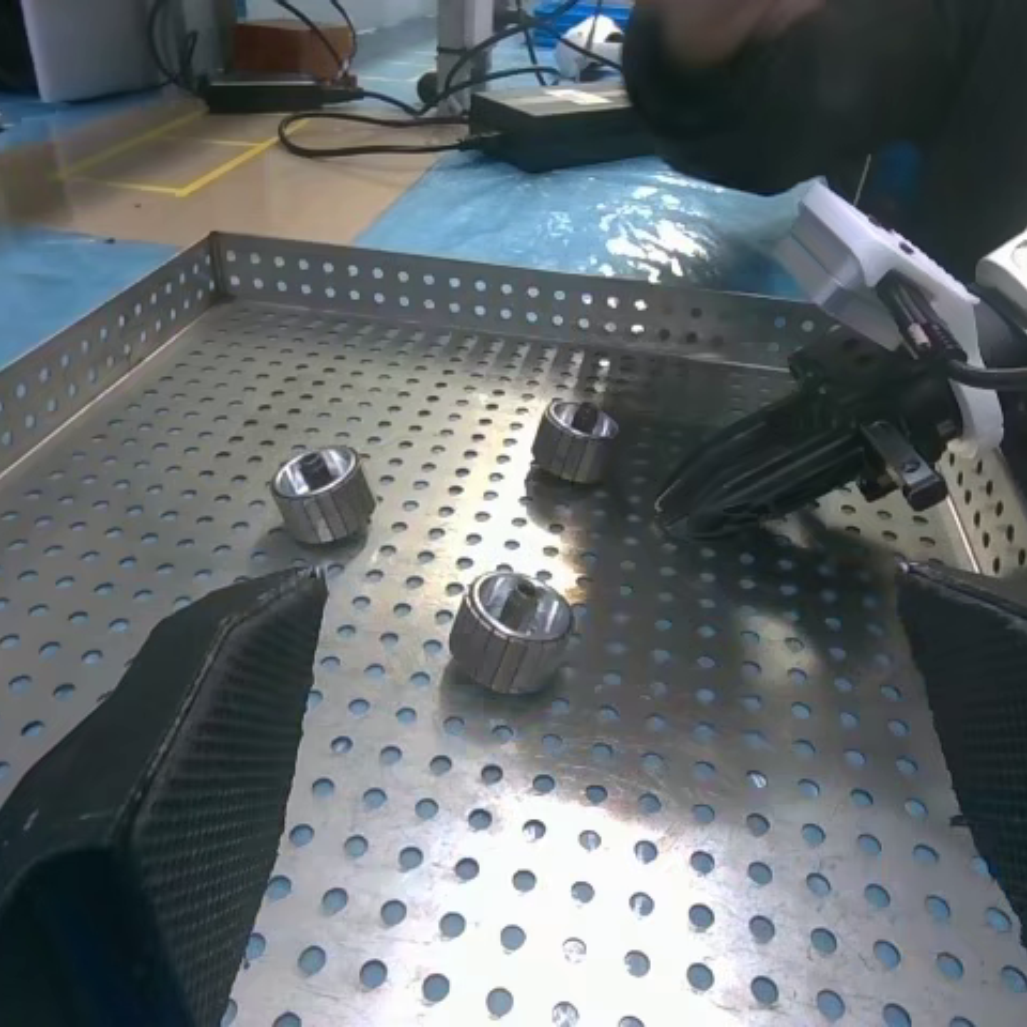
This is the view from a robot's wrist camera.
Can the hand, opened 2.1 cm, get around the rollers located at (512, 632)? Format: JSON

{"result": false}

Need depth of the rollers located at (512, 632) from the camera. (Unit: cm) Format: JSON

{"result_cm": 25.2}

